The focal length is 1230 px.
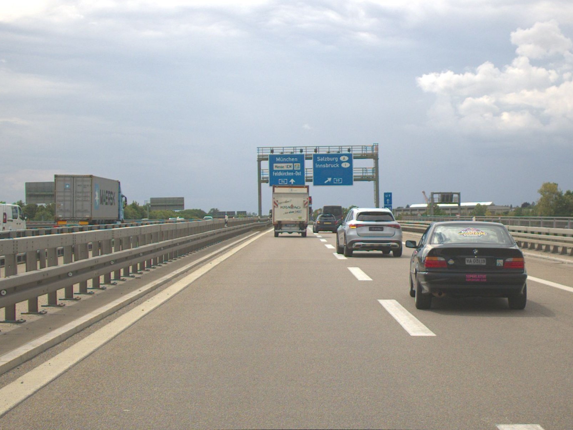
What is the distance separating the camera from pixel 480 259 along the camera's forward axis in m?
17.1

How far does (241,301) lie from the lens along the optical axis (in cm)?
2010

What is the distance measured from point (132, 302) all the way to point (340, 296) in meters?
3.90

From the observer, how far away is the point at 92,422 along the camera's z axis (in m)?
8.80

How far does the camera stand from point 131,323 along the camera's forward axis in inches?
640

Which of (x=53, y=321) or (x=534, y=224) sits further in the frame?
(x=534, y=224)

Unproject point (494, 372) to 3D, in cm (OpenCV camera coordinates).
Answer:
(196, 147, 1153)

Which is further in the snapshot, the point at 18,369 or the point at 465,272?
the point at 465,272

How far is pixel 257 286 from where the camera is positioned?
24.0 meters

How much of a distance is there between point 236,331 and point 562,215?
3297cm

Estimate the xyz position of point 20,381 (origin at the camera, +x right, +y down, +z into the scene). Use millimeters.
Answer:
(-2325, 1449, 10778)

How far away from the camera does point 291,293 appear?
22.1 metres

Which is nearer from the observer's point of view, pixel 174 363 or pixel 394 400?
pixel 394 400

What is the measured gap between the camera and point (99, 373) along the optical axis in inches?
449

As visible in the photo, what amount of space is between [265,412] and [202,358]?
10.6ft

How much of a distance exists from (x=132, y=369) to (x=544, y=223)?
132ft

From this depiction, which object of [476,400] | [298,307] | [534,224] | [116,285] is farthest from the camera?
[534,224]

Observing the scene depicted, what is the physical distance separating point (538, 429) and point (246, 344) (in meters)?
5.67

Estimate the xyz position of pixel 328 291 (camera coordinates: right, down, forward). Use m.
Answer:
(0.77, 1.41, 22.76)

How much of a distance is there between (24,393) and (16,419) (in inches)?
52.7

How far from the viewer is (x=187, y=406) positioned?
9466 mm

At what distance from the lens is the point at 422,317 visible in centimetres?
1716

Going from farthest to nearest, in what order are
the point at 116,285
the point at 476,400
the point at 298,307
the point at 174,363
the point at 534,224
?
the point at 534,224
the point at 116,285
the point at 298,307
the point at 174,363
the point at 476,400
